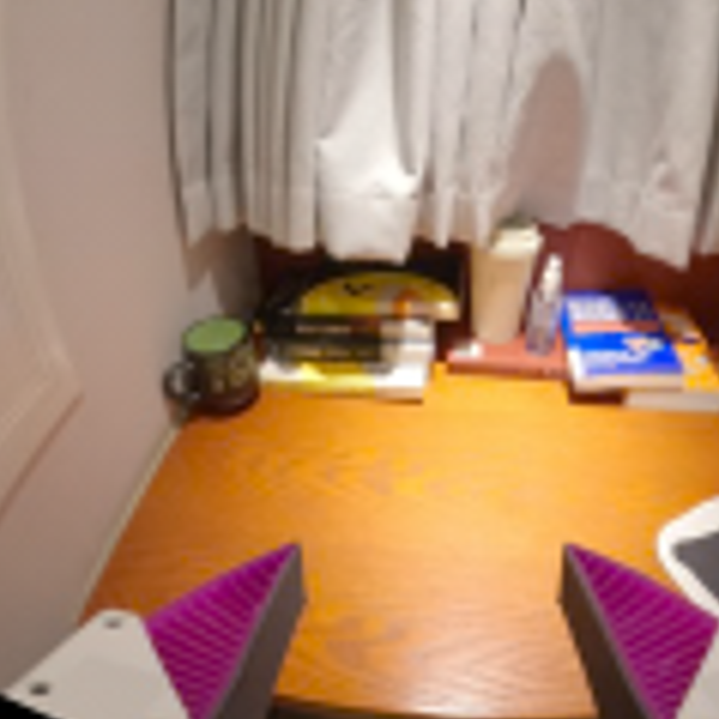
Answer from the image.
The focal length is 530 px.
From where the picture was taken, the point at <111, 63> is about 40.5 cm away.
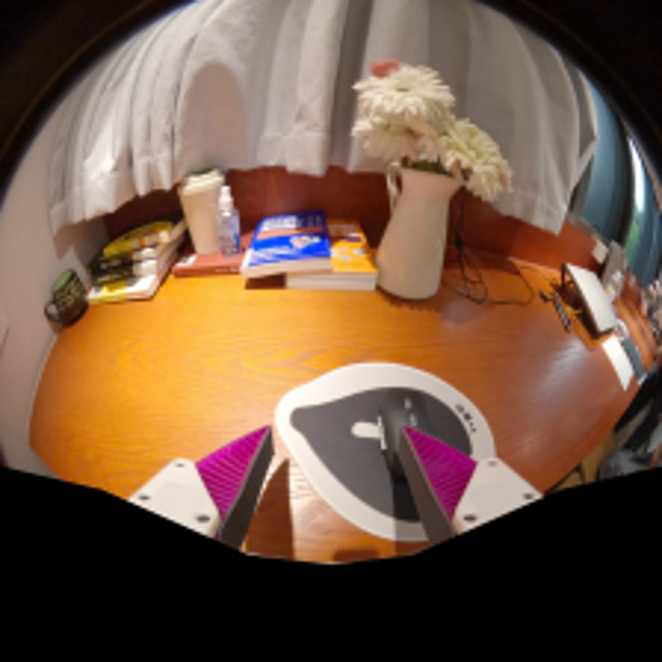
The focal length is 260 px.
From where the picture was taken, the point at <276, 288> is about 42.8 cm away.
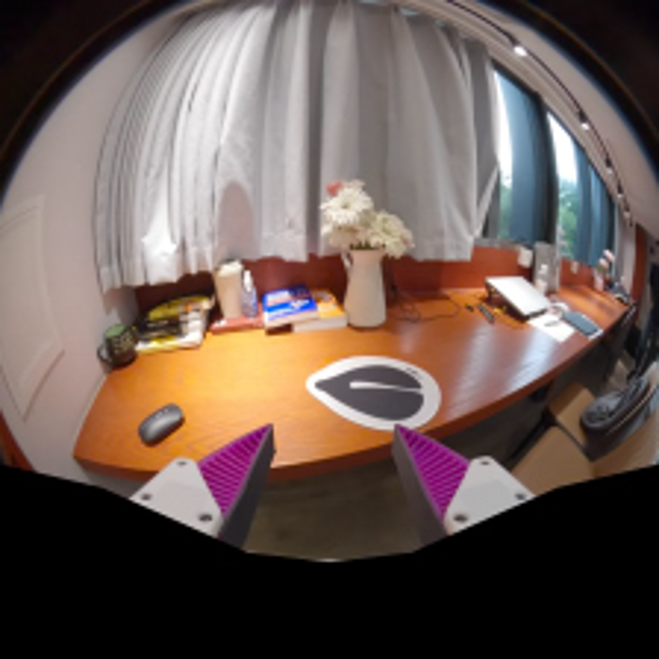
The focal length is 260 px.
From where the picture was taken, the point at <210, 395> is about 47.2 cm away.
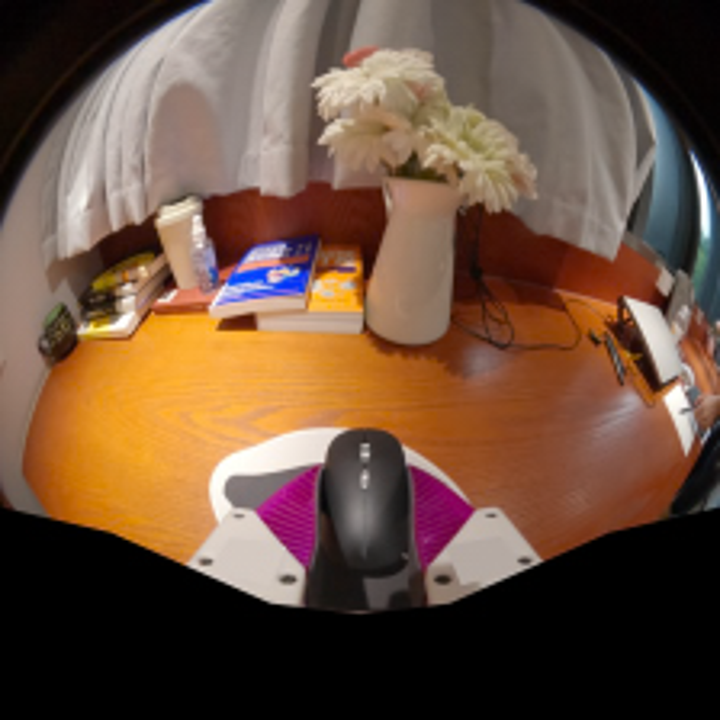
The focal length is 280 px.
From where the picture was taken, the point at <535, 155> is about 25.8 cm away.
